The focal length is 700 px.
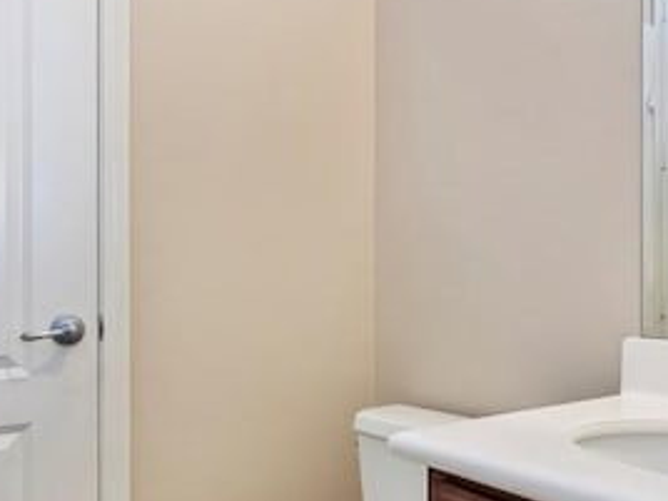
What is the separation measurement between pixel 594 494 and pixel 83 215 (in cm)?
118

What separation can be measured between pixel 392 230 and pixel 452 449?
1.05 metres

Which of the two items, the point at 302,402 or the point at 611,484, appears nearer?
the point at 611,484

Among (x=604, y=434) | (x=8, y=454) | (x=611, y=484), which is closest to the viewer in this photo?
(x=611, y=484)

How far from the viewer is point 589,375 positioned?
1.28 meters

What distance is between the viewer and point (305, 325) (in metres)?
1.74

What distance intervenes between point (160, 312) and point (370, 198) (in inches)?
24.8

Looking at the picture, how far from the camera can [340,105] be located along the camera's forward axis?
182 cm

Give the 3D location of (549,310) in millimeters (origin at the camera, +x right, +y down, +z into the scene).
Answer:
(427, 120, 1361)

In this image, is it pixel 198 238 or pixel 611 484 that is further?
pixel 198 238

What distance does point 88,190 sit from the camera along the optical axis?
148 centimetres

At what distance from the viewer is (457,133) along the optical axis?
1595 mm

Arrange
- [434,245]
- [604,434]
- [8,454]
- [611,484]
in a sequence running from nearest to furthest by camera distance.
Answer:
[611,484] < [604,434] < [8,454] < [434,245]

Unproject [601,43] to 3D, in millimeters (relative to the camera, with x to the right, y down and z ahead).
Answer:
(492, -375, 1287)

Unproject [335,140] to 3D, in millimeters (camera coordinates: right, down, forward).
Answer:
(6, -276, 1811)

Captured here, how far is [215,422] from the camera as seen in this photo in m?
1.61

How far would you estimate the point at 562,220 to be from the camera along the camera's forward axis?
1.35m

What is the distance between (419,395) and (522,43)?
0.82 m

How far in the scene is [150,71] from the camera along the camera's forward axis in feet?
5.11

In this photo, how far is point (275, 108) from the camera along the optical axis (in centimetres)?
172

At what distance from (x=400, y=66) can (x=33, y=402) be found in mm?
1146

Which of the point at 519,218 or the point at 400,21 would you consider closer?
the point at 519,218

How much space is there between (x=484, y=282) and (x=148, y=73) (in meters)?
0.86
